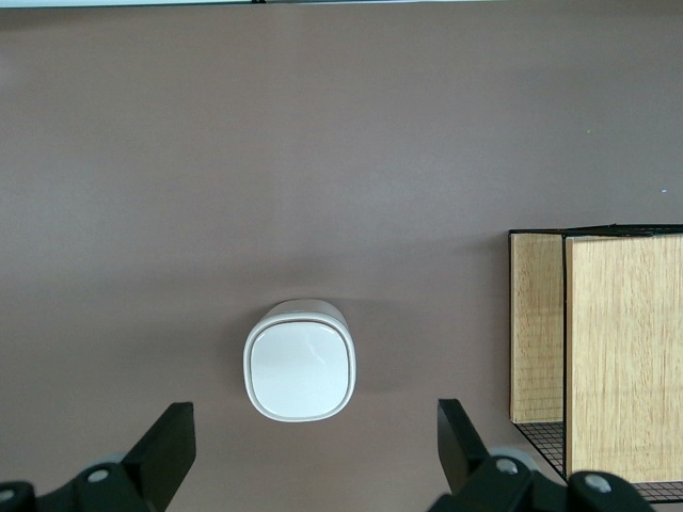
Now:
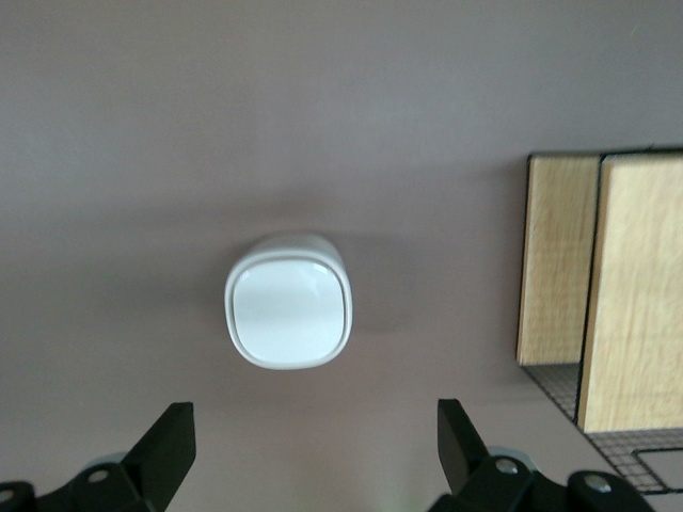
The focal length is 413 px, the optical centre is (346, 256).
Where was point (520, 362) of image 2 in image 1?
[513, 420]
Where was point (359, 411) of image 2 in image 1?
[362, 470]
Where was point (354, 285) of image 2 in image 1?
[358, 346]
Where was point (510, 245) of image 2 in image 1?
[498, 311]
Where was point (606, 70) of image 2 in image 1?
[570, 162]
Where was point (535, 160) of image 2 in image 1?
[514, 236]
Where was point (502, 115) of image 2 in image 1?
[484, 198]
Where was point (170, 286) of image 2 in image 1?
[191, 347]
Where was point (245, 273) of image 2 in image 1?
[262, 335]
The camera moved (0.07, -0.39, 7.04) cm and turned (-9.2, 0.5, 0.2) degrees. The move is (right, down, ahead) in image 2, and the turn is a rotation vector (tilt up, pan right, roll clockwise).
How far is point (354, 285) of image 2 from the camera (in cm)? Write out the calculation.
Match in image 1: (358, 346)
Lens distortion: small
With the camera's turn undone = (358, 346) rotated by (9.2, -0.5, -0.2) degrees = (354, 278)
Parallax in y = 278 - 285 = -7 px, too small to triangulate
Estimated depth ≈ 56.9 cm
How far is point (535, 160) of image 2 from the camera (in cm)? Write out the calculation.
Match in image 1: (514, 236)
Lens distortion: small
With the camera's turn undone = (514, 236) rotated by (9.2, -0.5, -0.2) degrees = (513, 168)
Parallax in x = 513 - 535 = -22 px
Pixels from centre = 513 - 346 = 167 px
Depth = (focal length * move right - pixels from centre * move ahead) / parallax = (413 * 0.07 - 167 * 7.04) / (-22) = (28.91 - 1175.68) / (-22) = -1146.77 / (-22) = 52.1 cm
